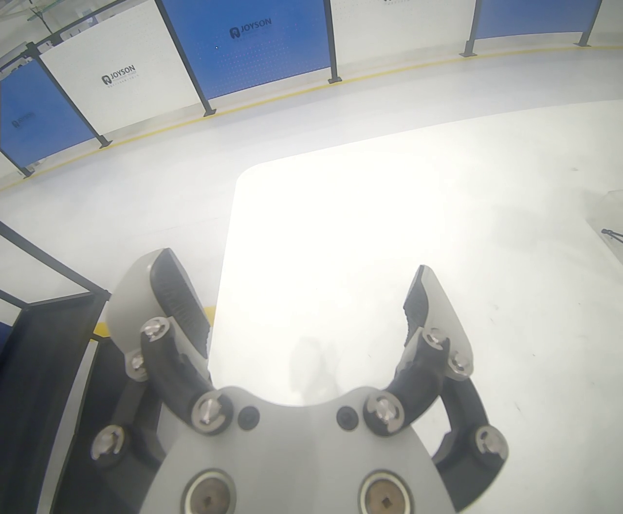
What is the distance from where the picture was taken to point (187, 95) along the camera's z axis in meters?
2.54

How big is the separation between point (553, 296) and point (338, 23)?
2884 mm

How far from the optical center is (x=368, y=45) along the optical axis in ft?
7.25

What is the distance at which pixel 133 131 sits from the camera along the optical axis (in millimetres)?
2828

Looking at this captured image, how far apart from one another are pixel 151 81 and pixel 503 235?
3.41 m

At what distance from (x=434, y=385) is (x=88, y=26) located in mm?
3654

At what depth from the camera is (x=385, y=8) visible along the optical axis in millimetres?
1964

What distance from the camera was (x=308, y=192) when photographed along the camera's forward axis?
38.4 cm

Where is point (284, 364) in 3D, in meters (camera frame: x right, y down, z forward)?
(-0.019, 0.109, 0.232)

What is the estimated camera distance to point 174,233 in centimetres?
154.5

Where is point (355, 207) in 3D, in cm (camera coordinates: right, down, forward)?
(7.9, -7.4, 34.5)

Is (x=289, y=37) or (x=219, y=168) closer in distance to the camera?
(x=219, y=168)

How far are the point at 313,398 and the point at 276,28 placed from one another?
2924 millimetres

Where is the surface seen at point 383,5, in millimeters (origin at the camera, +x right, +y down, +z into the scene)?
(742, -2304, 1946)

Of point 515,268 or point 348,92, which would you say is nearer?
point 515,268

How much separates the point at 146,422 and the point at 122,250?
6.284 ft

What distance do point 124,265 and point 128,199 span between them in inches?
30.37

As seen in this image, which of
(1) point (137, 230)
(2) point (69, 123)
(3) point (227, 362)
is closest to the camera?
(3) point (227, 362)

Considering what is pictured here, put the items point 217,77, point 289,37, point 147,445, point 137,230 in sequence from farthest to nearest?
point 217,77 > point 289,37 > point 137,230 > point 147,445

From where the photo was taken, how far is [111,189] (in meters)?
2.10

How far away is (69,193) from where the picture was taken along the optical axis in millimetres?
2280

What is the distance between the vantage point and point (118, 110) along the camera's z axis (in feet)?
8.55

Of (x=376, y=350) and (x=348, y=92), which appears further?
(x=348, y=92)
